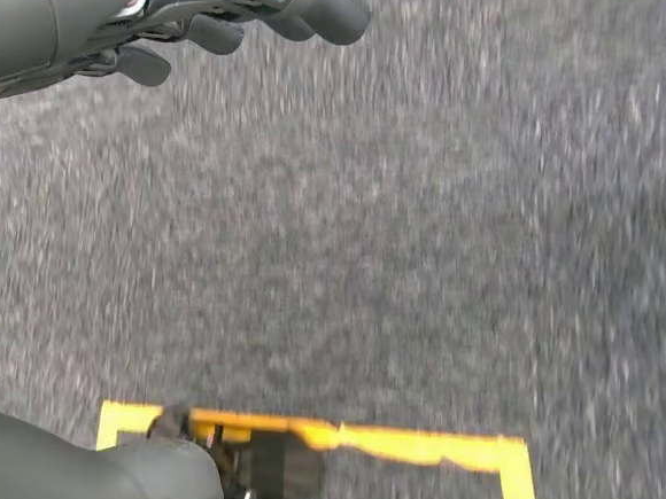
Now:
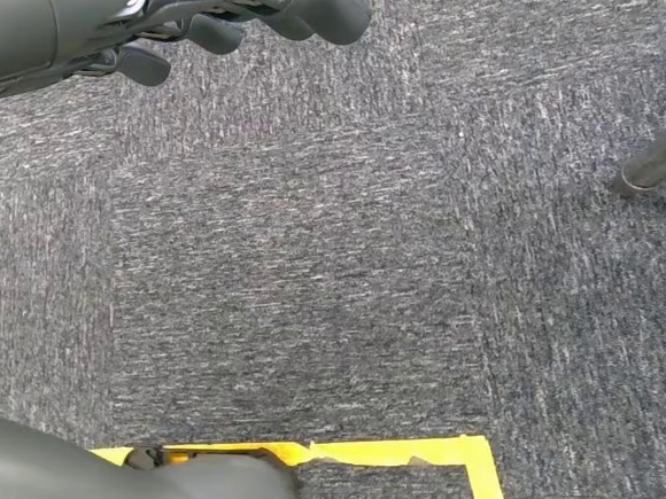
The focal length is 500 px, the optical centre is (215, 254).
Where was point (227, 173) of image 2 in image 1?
[284, 147]
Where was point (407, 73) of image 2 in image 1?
[486, 57]
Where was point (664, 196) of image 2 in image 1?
out of view
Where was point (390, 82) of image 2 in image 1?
[467, 64]
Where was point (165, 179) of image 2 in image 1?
[220, 148]
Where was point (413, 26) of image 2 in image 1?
[500, 6]
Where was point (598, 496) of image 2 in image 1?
out of view
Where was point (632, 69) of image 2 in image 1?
out of view
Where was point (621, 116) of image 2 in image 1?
out of view
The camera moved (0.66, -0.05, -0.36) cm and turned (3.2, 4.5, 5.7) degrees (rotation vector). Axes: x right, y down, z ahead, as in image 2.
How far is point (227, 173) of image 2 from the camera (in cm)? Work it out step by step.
Same point in image 1: (284, 147)
Lens distortion: small
Corrected for the turn = (284, 147) rotated by (-3.2, -4.5, -5.7) degrees = (235, 172)
Disparity in x = 235 - 227 = 8 px, too small to triangulate
Depth: about 50.2 cm
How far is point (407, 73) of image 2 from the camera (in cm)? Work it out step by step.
Same point in image 1: (486, 57)
Lens distortion: small
Corrected for the turn = (486, 57) rotated by (-3.2, -4.5, -5.7) degrees = (414, 73)
Disparity in x = 414 - 407 = 7 px, too small to triangulate
Depth: about 46.1 cm
